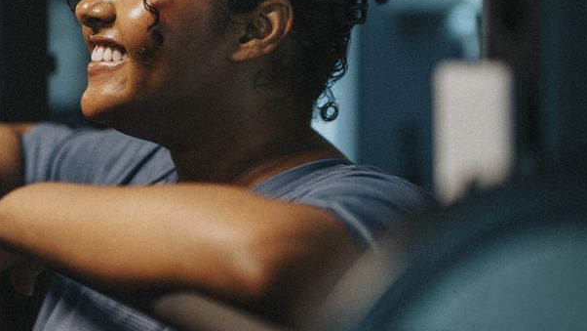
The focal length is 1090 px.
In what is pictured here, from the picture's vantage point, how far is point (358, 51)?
245cm

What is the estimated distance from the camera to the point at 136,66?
956 mm

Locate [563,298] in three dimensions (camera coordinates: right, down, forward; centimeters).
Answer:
(12, 6, 48)

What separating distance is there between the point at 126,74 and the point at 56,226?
0.24 meters

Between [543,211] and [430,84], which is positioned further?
[430,84]

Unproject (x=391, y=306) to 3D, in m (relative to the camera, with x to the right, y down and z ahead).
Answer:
(0.04, 0.06, 0.44)

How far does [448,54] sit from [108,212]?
2036 millimetres

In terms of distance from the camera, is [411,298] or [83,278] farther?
[83,278]

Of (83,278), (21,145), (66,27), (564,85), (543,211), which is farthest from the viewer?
(66,27)

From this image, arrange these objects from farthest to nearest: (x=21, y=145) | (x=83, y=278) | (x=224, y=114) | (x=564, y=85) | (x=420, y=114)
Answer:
(x=420, y=114) > (x=21, y=145) > (x=224, y=114) > (x=83, y=278) > (x=564, y=85)

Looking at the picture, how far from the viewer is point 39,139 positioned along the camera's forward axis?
126 centimetres

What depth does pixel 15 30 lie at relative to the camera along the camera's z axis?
4.33 feet

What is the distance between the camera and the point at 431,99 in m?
2.55

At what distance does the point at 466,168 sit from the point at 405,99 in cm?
193

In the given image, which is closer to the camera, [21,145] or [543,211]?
[543,211]

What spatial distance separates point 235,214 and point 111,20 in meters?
0.36

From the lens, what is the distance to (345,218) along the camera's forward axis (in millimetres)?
740

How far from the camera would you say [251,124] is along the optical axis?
39.9 inches

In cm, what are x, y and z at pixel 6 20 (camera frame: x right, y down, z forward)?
(-35, -18, 132)

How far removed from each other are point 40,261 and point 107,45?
262mm

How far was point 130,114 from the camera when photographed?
98 centimetres

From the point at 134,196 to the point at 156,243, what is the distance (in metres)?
0.05

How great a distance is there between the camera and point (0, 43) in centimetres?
131
